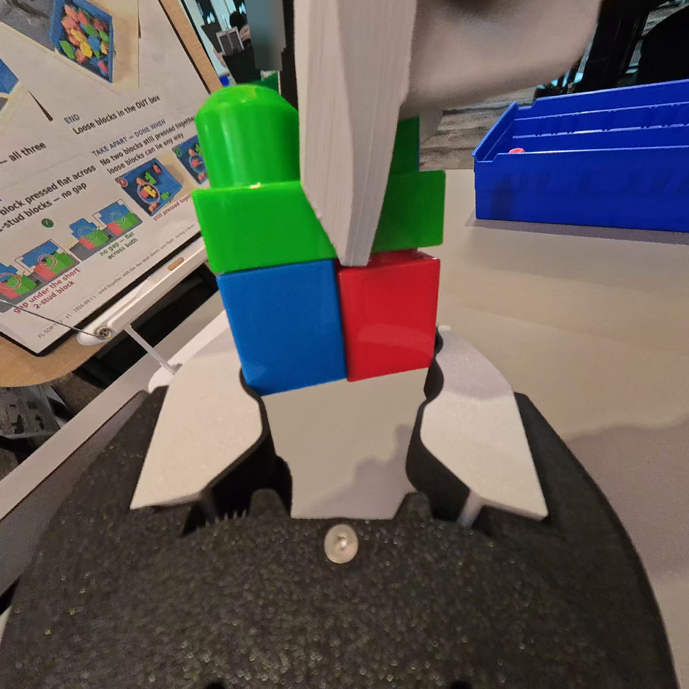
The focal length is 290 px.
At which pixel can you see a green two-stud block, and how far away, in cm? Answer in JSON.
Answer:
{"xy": [261, 220], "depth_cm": 7.0}

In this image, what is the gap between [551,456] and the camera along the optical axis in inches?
2.72

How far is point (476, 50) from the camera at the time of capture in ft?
0.174

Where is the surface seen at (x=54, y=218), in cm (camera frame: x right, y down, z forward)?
(-22.7, -9.9, 22.6)

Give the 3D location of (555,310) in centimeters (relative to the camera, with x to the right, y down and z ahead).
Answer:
(24.3, -3.9, 33.3)

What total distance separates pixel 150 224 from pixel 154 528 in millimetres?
306

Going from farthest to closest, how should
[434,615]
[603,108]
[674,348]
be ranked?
[603,108] → [674,348] → [434,615]

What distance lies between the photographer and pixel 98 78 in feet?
0.769

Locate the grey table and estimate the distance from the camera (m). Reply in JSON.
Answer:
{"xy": [559, 335], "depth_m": 0.312}

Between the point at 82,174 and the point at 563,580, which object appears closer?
the point at 563,580

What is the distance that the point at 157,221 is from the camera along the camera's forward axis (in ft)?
0.918

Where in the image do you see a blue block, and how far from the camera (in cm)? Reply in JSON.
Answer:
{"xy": [287, 320], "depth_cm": 8.2}

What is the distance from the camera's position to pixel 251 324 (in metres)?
0.081

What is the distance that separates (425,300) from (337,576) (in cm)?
7.1

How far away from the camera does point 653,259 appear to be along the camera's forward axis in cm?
34.3

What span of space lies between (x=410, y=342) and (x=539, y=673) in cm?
7.2

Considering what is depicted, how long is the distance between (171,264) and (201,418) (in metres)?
0.279

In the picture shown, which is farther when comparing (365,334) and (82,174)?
(82,174)

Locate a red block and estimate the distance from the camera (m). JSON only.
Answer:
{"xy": [388, 313], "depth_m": 0.088}

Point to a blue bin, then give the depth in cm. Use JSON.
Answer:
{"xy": [581, 186], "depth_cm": 37.3}

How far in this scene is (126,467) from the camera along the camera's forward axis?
64 millimetres

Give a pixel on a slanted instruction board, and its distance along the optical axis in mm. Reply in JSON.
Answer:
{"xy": [74, 178], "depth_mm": 232}

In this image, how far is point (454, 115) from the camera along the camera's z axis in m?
3.004
